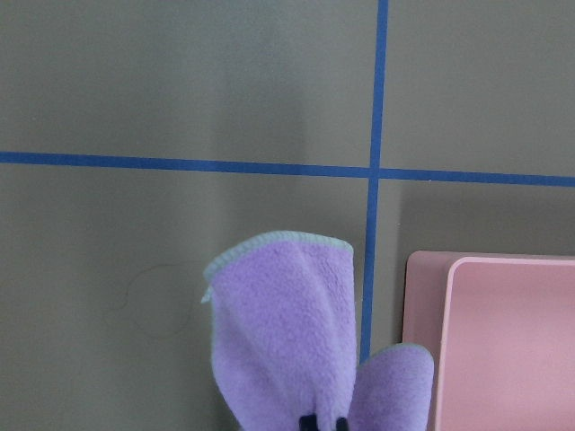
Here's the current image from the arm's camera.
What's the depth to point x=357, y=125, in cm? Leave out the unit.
39.8
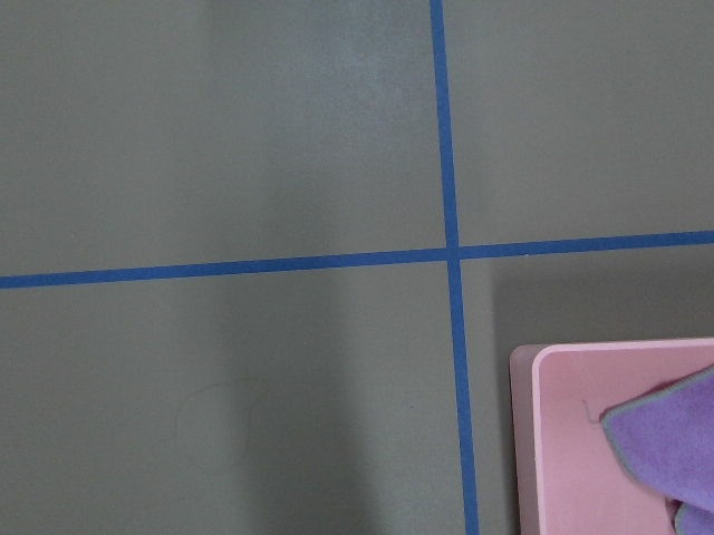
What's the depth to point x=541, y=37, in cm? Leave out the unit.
41.3
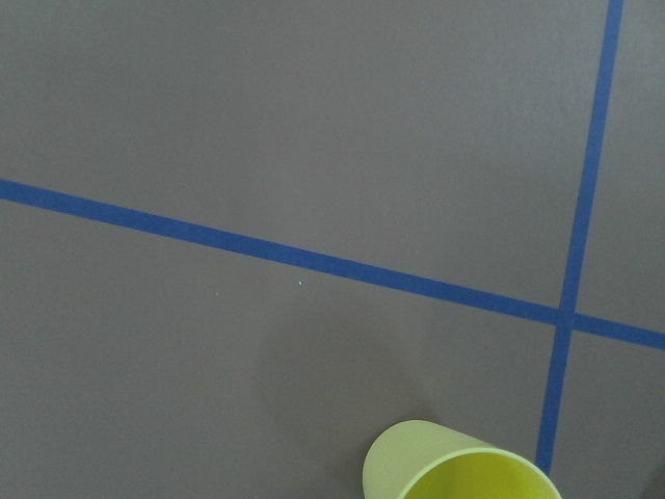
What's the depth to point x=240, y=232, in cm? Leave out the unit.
26.0
